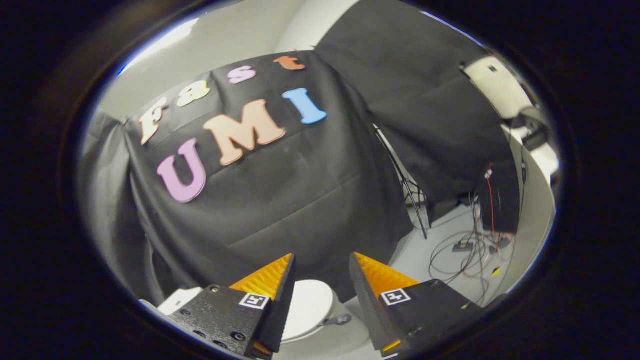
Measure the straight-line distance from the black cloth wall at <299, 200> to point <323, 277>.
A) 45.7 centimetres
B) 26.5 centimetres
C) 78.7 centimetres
A
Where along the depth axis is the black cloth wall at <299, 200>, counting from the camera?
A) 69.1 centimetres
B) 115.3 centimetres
A
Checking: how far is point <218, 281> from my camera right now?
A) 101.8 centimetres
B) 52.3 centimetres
B
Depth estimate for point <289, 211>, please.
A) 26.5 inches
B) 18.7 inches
A
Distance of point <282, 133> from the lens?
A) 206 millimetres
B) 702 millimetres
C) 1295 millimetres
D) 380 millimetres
B
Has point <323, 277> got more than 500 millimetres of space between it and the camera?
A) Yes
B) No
A
